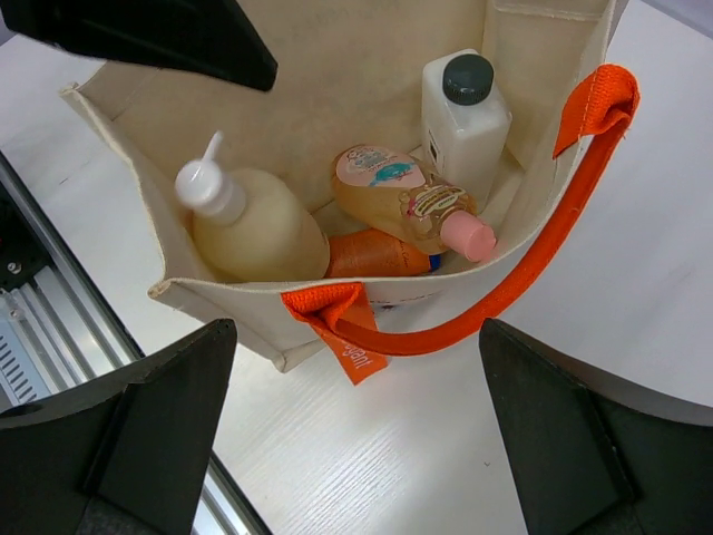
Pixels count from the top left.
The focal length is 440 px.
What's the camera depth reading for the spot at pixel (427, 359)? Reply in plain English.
In this image, the depth of the spot at pixel (427, 359) is roughly 42.7 centimeters.
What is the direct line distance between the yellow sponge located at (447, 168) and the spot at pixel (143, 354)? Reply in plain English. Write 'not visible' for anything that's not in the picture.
not visible
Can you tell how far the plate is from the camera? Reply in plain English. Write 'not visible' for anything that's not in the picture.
not visible
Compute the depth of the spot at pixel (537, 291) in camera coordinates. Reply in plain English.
The spot at pixel (537, 291) lies at roughly 43.2 centimeters from the camera.
